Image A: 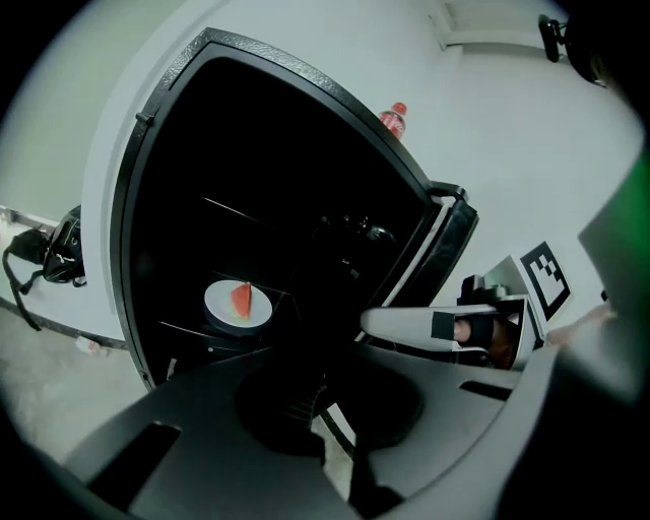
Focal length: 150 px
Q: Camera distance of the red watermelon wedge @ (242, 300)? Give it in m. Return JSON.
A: {"estimate_m": 0.297}
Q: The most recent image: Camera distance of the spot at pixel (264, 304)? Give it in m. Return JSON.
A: {"estimate_m": 0.366}
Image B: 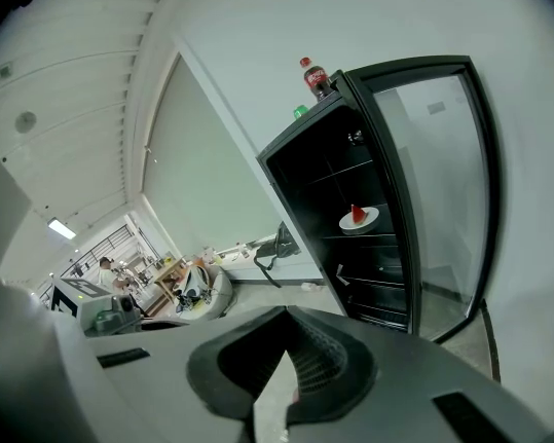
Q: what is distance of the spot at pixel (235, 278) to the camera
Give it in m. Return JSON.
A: {"estimate_m": 2.184}
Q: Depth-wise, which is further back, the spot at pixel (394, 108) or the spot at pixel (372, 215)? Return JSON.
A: {"estimate": "spot at pixel (372, 215)"}
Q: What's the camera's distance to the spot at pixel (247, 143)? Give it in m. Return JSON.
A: {"estimate_m": 0.956}
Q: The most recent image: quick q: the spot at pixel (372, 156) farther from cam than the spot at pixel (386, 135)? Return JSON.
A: {"estimate": true}
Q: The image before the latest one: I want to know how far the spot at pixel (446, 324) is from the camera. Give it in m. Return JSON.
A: {"estimate_m": 0.084}
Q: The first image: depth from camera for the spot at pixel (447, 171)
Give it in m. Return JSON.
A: {"estimate_m": 0.460}
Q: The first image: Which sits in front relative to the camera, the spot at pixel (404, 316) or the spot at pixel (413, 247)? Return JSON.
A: {"estimate": "spot at pixel (404, 316)"}
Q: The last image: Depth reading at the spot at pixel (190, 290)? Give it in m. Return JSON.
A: {"estimate_m": 1.900}
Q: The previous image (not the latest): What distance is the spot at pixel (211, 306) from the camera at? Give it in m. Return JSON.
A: {"estimate_m": 0.263}
